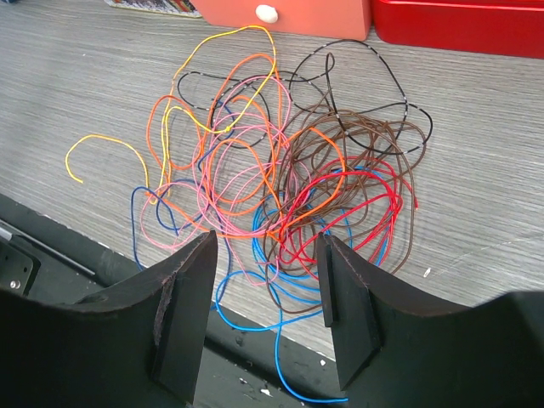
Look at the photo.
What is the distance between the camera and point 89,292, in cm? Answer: That's 37.6 cm.
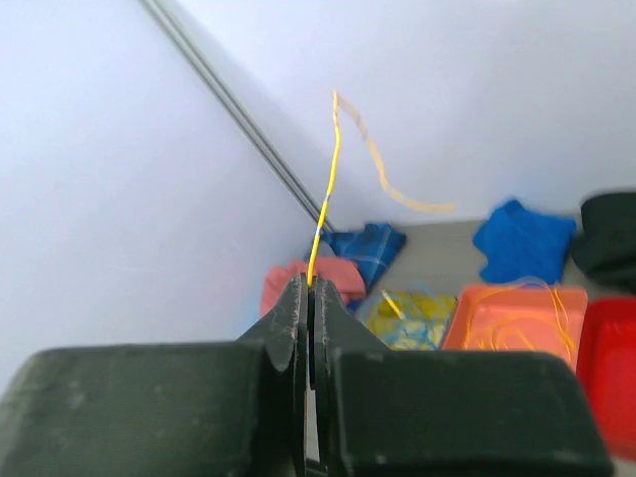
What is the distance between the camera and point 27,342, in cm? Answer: That's 68.5 cm.
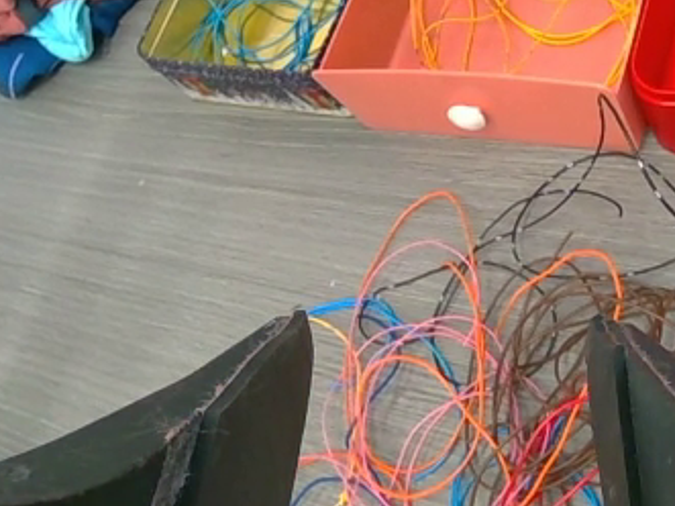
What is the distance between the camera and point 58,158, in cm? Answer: That's 68.4 cm.
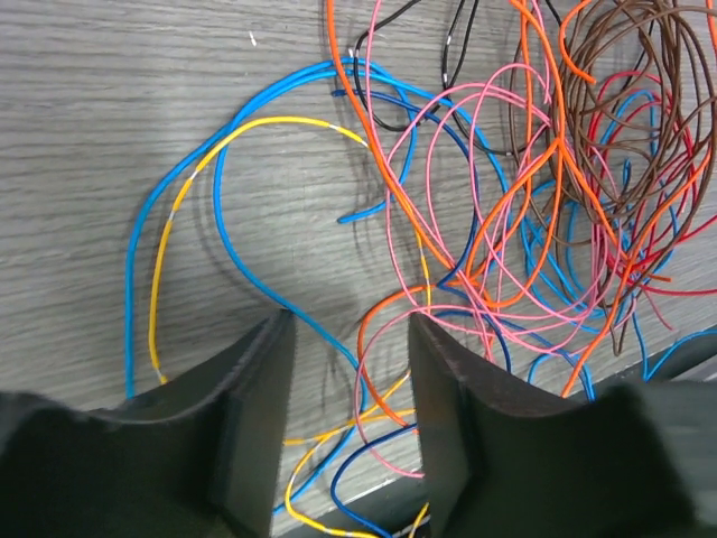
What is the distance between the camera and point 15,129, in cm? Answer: That's 11.0 cm.
